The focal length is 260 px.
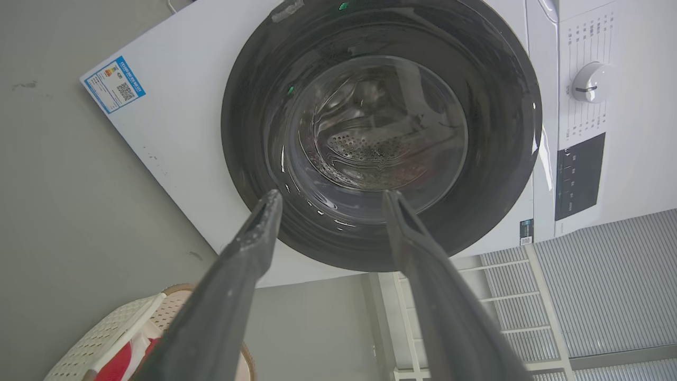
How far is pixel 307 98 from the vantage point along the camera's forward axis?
0.42 m

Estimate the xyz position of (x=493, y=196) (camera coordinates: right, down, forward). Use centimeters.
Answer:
(26.1, 2.3, 43.3)

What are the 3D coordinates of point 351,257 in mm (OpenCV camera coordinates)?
(28, 153, 532)

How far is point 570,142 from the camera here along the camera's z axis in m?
0.43

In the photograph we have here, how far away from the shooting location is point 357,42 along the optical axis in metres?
0.36

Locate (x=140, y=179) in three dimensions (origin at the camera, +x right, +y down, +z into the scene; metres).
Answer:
(-0.433, -0.007, 0.554)

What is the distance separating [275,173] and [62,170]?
369mm

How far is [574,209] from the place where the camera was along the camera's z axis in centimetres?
50.5

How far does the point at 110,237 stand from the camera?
468 mm

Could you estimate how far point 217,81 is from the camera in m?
0.43

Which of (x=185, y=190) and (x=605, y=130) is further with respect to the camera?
(x=185, y=190)

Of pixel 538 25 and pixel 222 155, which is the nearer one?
pixel 538 25

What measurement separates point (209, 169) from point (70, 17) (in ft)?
1.40

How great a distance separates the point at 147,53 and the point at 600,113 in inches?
30.36

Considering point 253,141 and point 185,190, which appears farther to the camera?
point 185,190

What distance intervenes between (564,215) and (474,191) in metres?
0.24

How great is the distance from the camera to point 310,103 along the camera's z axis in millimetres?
431

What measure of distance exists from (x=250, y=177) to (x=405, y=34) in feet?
1.12

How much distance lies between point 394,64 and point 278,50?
16.9cm

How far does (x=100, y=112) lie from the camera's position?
0.51 metres

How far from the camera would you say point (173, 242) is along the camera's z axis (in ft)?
1.92
